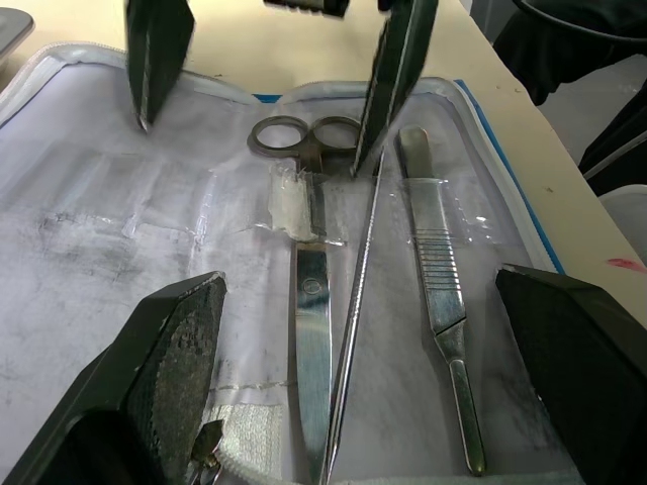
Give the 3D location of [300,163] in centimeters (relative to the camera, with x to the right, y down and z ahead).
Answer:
(-0.8, -2.7, 14.1)

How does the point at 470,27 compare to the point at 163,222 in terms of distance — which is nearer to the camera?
the point at 163,222

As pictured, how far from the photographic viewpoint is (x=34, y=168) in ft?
0.413

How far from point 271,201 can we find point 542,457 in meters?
0.095

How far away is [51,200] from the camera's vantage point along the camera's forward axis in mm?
116

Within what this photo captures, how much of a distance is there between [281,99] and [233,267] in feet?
0.305

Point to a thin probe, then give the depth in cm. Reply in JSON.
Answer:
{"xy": [355, 303], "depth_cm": 10.3}

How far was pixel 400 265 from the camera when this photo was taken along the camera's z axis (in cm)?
11.1

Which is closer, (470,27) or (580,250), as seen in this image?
(580,250)

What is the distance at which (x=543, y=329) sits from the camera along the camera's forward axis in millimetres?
78

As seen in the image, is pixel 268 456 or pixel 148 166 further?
pixel 148 166

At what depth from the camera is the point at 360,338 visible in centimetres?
9.6

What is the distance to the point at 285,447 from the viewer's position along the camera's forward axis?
0.264ft

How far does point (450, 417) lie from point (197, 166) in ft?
0.356

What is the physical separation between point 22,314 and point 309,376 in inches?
2.81

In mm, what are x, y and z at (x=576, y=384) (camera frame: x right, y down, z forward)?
(43, 25, 68)

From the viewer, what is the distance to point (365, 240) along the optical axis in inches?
4.60

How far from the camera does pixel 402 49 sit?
0.383 feet

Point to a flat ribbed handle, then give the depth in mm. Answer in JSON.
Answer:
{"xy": [438, 264], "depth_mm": 109}
